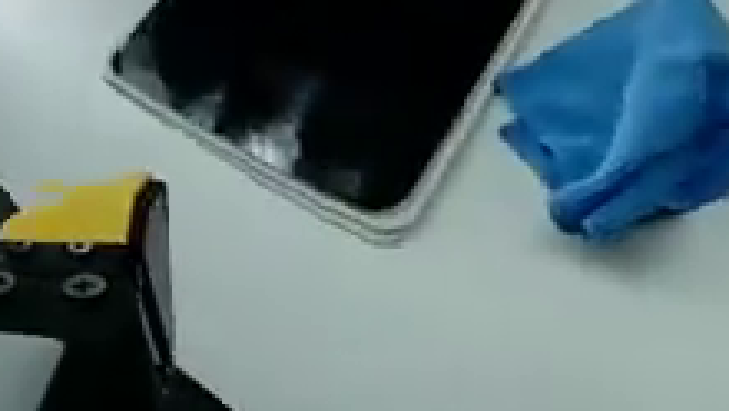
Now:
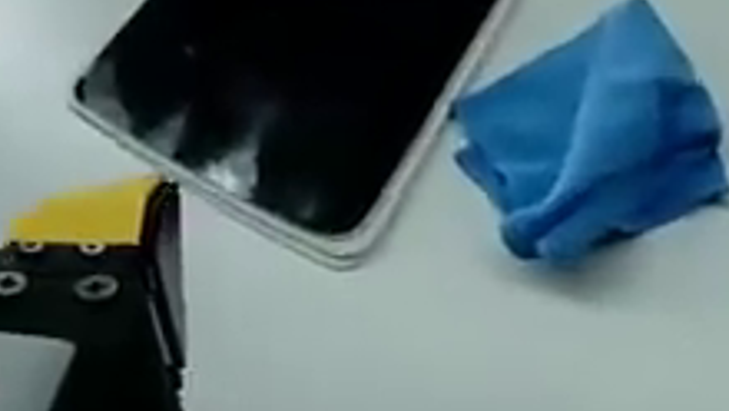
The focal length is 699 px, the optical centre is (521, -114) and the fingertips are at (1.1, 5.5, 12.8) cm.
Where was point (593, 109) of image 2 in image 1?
[642, 85]
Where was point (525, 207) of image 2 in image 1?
[572, 182]
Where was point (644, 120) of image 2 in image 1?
[692, 98]
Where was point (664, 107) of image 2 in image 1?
[711, 85]
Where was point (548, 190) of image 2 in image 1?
[596, 166]
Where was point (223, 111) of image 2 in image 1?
[263, 85]
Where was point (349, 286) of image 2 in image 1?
[393, 261]
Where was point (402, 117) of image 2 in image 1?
[446, 91]
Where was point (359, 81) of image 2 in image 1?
[402, 54]
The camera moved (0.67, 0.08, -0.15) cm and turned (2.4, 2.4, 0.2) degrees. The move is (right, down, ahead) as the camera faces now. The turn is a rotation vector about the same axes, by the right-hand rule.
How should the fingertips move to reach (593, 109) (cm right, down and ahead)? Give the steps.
In image 1: (642, 85)
Lens distortion: too large to triangulate
Depth by eye ≈ 23.0 cm
Right of the camera ≈ 2.5 cm
Down from the camera ≈ 7.6 cm
From the fingertips = (right, down, depth) − fingertips = (2.5, 7.6, 23.0) − (1.1, 5.5, 12.8) = (1.4, 2.1, 10.2) cm
Between the fingers? no
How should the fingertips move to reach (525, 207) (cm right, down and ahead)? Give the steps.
In image 1: (572, 182)
Lens distortion: too large to triangulate
Depth by eye ≈ 22.7 cm
Right of the camera ≈ 0.1 cm
Down from the camera ≈ 11.3 cm
From the fingertips = (right, down, depth) − fingertips = (0.1, 11.3, 22.7) − (1.1, 5.5, 12.8) = (-1.0, 5.8, 9.9) cm
Between the fingers? no
